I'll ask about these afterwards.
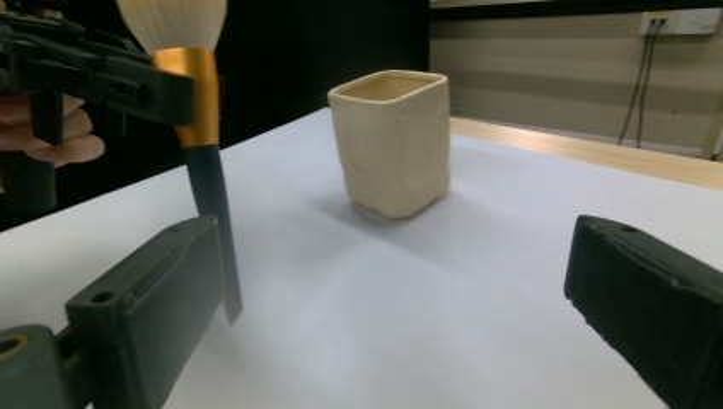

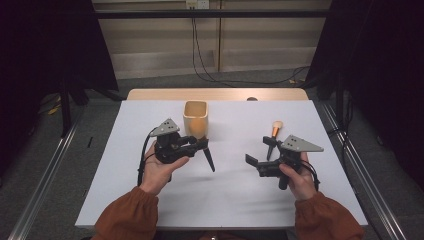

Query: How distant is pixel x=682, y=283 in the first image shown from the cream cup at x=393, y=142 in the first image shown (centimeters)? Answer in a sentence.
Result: The estimated distance from pixel x=682, y=283 in the first image shown to the cream cup at x=393, y=142 in the first image shown is 23.0 centimetres.
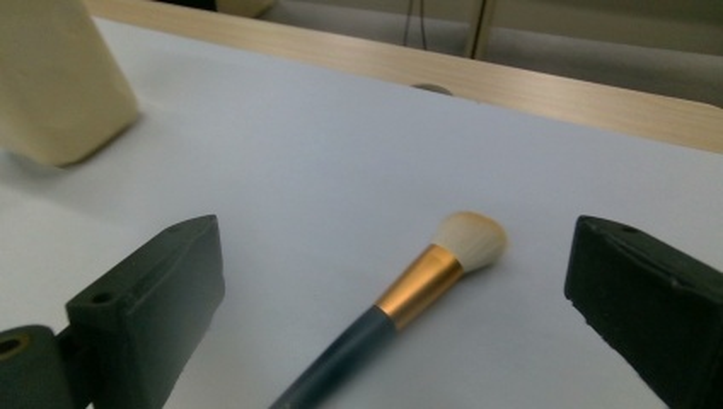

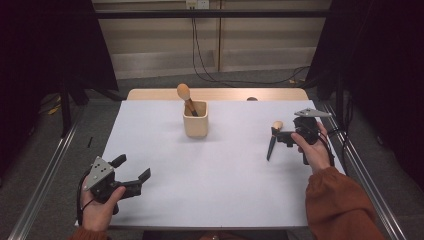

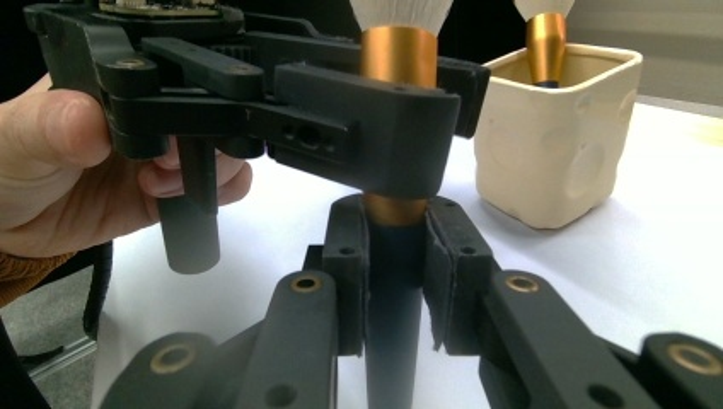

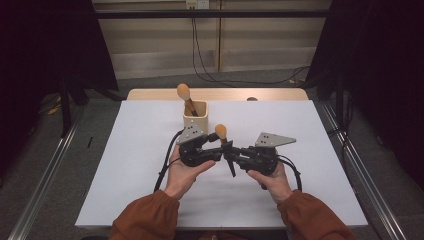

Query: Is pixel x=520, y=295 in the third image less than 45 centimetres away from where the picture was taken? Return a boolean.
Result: true
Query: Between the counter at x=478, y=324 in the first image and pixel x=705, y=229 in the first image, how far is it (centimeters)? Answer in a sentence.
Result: The distance separating pixel x=705, y=229 in the first image and the counter at x=478, y=324 in the first image is roughly 18.6 centimetres.
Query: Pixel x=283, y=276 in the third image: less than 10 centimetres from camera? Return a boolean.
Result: false
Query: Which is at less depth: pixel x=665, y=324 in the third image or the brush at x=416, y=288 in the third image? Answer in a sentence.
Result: Of the brush at x=416, y=288 in the third image and pixel x=665, y=324 in the third image, the one nearer the lens is pixel x=665, y=324 in the third image.
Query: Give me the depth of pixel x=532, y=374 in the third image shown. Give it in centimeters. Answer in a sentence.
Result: Pixel x=532, y=374 in the third image shown appears at a camera distance of 16.4 centimetres.
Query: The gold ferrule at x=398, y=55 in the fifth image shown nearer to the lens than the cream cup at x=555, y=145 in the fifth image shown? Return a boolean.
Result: true
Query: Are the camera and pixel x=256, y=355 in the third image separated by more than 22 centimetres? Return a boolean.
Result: false
